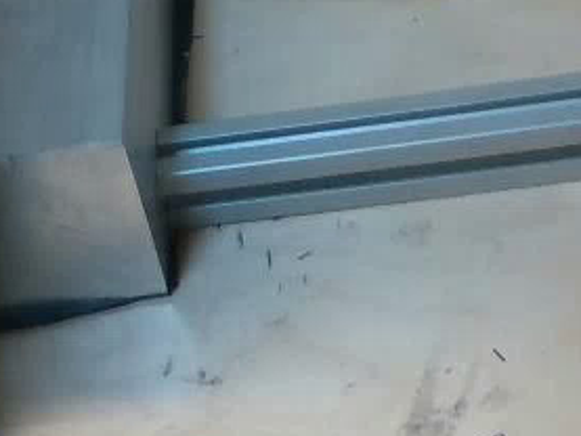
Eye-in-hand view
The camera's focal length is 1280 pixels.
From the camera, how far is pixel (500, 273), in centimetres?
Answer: 47.6 cm.
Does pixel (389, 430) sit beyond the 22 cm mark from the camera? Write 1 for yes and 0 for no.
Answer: 1
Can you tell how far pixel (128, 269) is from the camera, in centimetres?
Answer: 47.6 cm.
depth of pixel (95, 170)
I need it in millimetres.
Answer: 442 mm.
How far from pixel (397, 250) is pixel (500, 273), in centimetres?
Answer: 4.0 cm.
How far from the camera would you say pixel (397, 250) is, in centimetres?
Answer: 49.2 cm.
